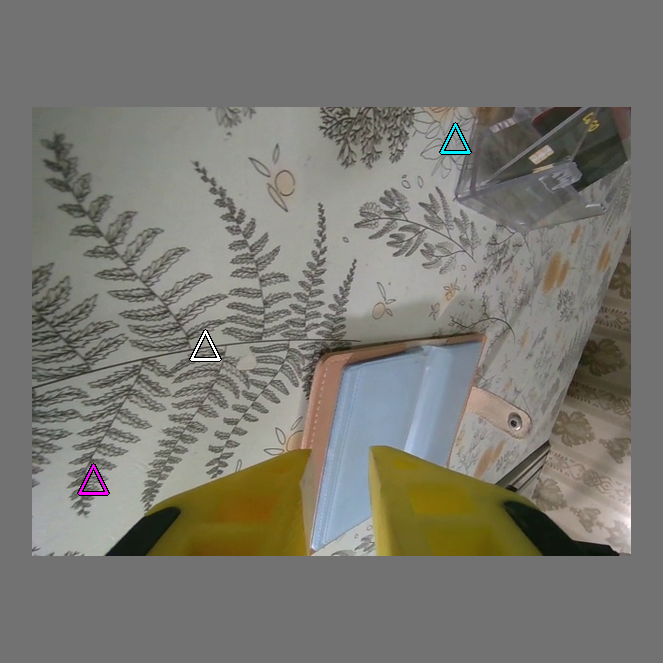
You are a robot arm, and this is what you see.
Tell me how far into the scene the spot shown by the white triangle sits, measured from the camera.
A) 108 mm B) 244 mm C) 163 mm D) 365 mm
A
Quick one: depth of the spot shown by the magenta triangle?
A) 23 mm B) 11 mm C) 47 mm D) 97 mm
D
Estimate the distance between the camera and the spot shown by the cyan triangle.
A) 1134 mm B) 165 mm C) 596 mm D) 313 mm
B
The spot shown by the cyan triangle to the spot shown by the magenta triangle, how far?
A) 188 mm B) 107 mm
A
